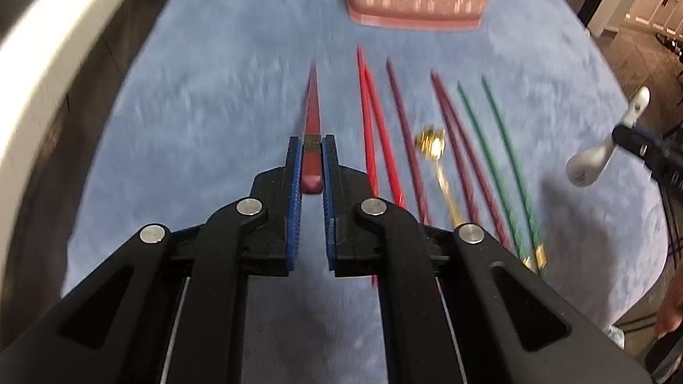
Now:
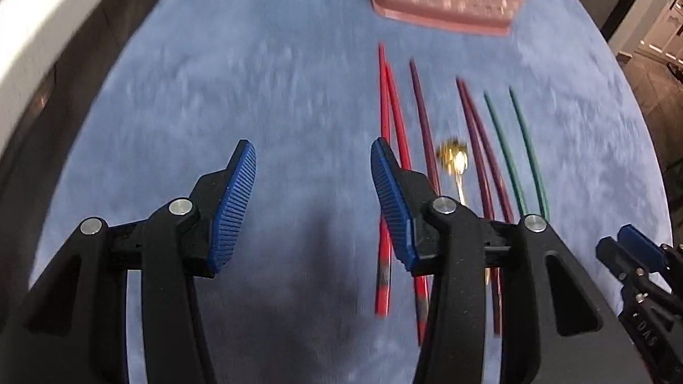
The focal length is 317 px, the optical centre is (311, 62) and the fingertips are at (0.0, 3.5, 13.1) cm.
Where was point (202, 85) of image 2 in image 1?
[203, 99]
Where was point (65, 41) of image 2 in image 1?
[74, 71]
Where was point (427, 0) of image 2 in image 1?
[398, 4]
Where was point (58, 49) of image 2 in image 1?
[69, 79]
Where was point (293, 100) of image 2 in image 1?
[284, 106]
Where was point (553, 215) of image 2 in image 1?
[531, 190]
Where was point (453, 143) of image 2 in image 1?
[429, 132]
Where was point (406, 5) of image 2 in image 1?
[379, 10]
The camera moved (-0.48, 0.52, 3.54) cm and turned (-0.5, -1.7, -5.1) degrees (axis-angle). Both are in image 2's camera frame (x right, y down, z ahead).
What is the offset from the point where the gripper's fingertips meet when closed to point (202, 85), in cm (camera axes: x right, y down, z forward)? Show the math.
Match in image 1: (203, 99)
Lens distortion: small
With the camera's turn undone = (203, 99) rotated by (0.5, 1.7, 5.1) degrees = (211, 87)
Shift in x = 211 − 202 = 9 px, too small to triangulate
Depth ≈ 25.9 cm
Right of the camera ≈ -9.2 cm
Down from the camera ≈ 1.9 cm
Offset = (right, down, depth) − fingertips = (-9.2, 1.9, 25.9) − (0.0, 3.5, 13.1) = (-9.2, -1.6, 12.8) cm
Between the fingers? no
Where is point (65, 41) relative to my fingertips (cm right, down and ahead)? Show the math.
Match in image 1: (74, 71)
Lens distortion: too large to triangulate
Depth ≈ 23.5 cm
Right of the camera ≈ -23.5 cm
Down from the camera ≈ -2.0 cm
Offset = (right, down, depth) − fingertips = (-23.5, -2.0, 23.5) − (0.0, 3.5, 13.1) = (-23.5, -5.5, 10.4) cm
Between the fingers? no
